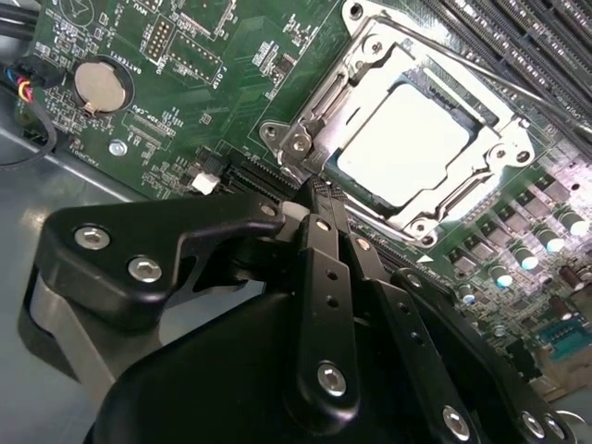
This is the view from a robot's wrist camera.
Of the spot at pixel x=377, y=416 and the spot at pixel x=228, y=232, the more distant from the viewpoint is the spot at pixel x=228, y=232.
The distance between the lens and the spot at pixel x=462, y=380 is 9.3 centimetres.
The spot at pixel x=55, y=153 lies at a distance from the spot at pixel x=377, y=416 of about 16.0 centimetres.
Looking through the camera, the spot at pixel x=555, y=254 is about 18.4 centimetres away.
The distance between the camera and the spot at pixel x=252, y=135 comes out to 15.8 centimetres.
